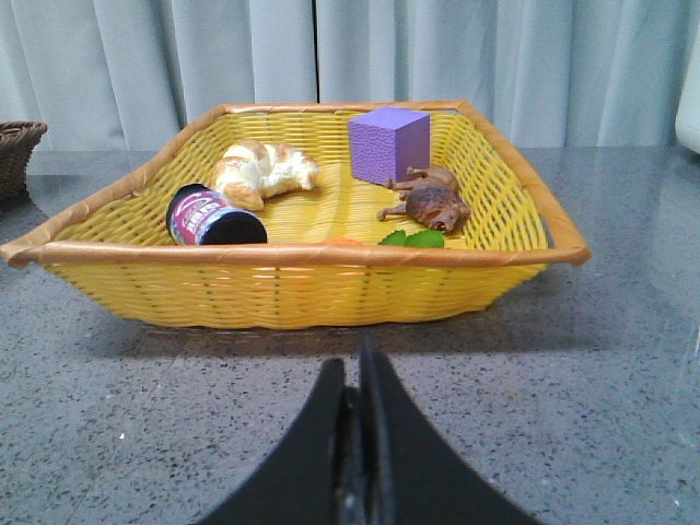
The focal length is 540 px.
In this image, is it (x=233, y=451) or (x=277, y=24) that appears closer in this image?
(x=233, y=451)

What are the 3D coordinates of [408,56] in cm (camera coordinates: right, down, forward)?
(8.1, -25.3, 70.7)

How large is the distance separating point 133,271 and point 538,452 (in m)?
0.204

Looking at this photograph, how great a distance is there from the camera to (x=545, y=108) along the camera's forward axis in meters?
0.709

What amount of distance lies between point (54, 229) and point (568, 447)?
0.917 ft

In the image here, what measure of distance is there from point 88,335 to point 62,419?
77mm

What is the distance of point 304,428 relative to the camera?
0.084 m

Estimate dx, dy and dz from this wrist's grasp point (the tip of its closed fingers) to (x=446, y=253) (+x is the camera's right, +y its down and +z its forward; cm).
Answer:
(4.5, -3.0, 14.1)

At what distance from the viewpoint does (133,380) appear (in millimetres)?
278

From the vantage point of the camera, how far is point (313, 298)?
28.1 cm

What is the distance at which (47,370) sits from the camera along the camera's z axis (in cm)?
28.9

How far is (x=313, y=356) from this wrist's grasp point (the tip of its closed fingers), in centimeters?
17.8

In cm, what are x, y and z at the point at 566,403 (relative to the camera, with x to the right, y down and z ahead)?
(10.2, 7.1, 25.2)

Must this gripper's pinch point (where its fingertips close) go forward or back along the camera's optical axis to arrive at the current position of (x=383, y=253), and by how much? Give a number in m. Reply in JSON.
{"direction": "forward", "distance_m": 0.140}

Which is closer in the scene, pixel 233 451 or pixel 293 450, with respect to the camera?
pixel 293 450

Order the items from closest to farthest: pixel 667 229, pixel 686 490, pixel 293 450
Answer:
pixel 293 450 → pixel 686 490 → pixel 667 229

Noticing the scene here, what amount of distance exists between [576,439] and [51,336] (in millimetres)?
288

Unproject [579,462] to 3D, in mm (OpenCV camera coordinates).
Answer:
(94, 85, 219)

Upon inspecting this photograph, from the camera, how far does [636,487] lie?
0.206 m

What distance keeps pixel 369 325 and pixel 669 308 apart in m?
0.182

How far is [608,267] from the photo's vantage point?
0.380 meters

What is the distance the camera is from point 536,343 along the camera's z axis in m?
0.296

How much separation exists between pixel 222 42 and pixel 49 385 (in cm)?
56.8

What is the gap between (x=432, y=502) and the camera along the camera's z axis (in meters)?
0.064

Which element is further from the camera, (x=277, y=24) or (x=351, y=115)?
(x=277, y=24)

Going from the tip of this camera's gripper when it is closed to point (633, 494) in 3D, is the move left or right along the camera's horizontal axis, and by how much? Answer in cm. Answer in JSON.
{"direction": "right", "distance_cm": 10.4}

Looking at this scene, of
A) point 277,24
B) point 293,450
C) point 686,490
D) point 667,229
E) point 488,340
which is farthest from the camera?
point 277,24
